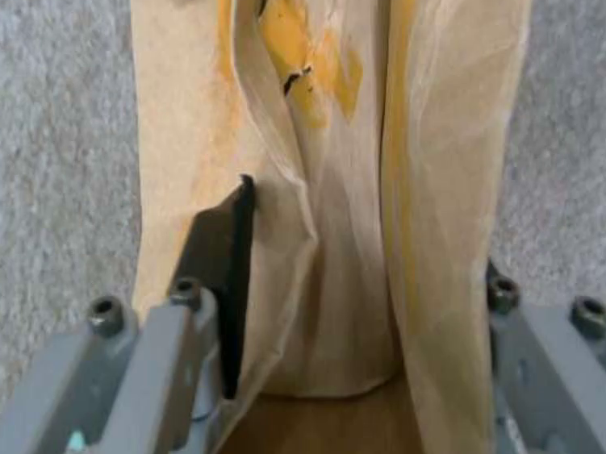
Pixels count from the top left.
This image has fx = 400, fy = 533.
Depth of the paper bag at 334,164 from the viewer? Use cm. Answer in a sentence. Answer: In camera coordinates, the paper bag at 334,164 has a depth of 12.8 centimeters.
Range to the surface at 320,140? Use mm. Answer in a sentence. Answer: The distance between the lens and the surface at 320,140 is 128 millimeters.
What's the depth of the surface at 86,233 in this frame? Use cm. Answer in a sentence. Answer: Relative to the camera, the surface at 86,233 sits at a depth of 14.3 centimeters.
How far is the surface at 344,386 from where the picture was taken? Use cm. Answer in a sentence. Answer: The distance between the lens and the surface at 344,386 is 12.9 centimeters.
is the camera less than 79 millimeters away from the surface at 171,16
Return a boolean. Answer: false
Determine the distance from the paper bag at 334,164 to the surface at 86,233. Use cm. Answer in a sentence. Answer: The surface at 86,233 lies at a distance from the paper bag at 334,164 of about 9.4 centimeters.
